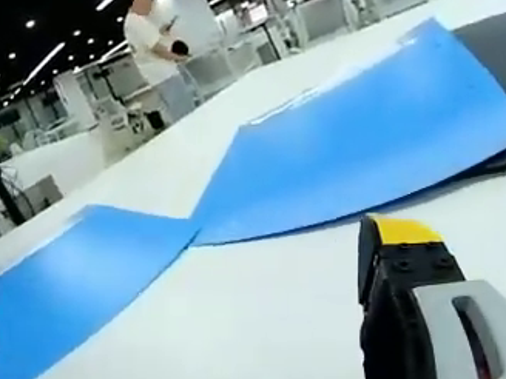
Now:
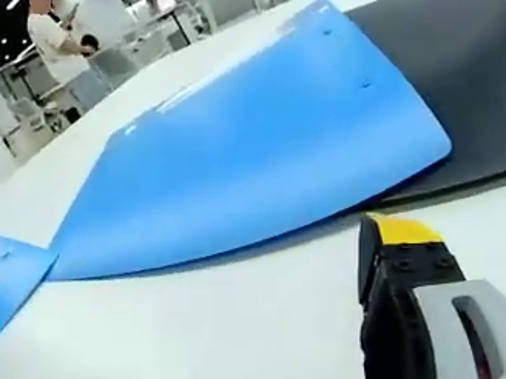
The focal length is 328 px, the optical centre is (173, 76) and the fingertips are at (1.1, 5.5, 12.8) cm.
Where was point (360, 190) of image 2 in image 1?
[462, 161]
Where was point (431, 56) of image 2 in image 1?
out of view
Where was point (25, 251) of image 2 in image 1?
[163, 223]
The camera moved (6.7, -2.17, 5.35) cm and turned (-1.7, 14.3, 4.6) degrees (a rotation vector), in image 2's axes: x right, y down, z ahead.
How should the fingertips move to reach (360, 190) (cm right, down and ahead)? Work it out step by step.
Same point in image 1: (462, 161)
Lens distortion: noticeable, but triangulation still works here
Corrected for the turn = (462, 161) rotated by (1.7, -14.3, -4.6) degrees = (344, 121)
Disparity in y = 121 - 190 = -69 px
Pixels from centre = 121 - 76 = 45 px
Depth = (focal length * move down - pixels from centre * move ahead) / disparity = (328 * (-2.17) - 45 * 5.35) / (-69) = (-711.76 - 240.75) / (-69) = -952.51 / (-69) = 13.8 cm
Right of the camera ~ 9.4 cm
Down from the camera ~ 5.7 cm
From the fingertips = (right, down, depth) - fingertips = (9.4, 5.7, 13.8) - (1.1, 5.5, 12.8) = (8.3, 0.2, 1.0) cm
Between the fingers? no
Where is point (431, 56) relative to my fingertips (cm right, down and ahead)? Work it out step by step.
Same point in image 1: out of view, so can't triangulate
Estimated depth ~ 18.9 cm
Right of the camera ~ 19.2 cm
Down from the camera ~ -1.5 cm
From the fingertips = (right, down, depth) - fingertips = (19.2, -1.5, 18.9) - (1.1, 5.5, 12.8) = (18.1, -7.0, 6.1) cm
Between the fingers? no
